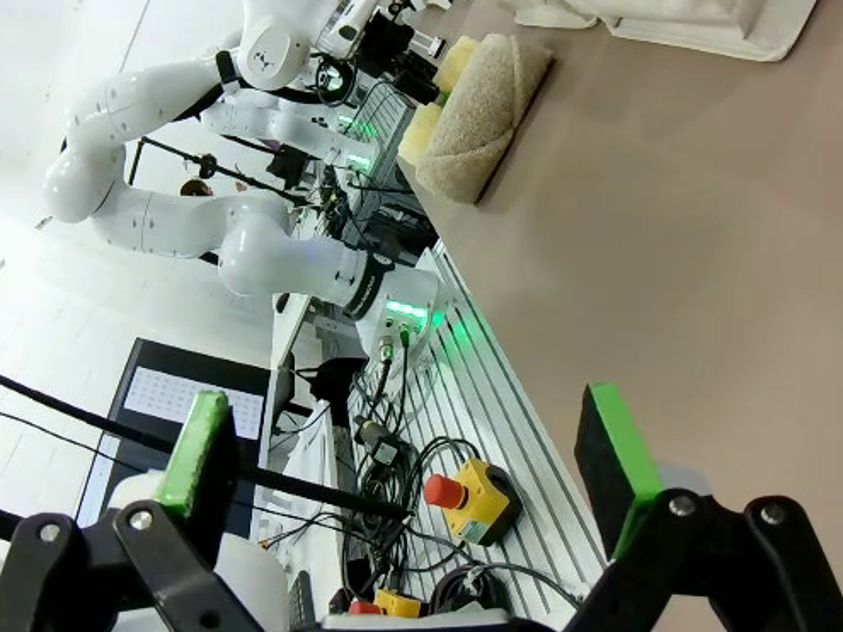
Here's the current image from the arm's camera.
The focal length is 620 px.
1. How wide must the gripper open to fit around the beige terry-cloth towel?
About 3.4 in.
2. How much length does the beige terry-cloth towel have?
7.9 in end to end.
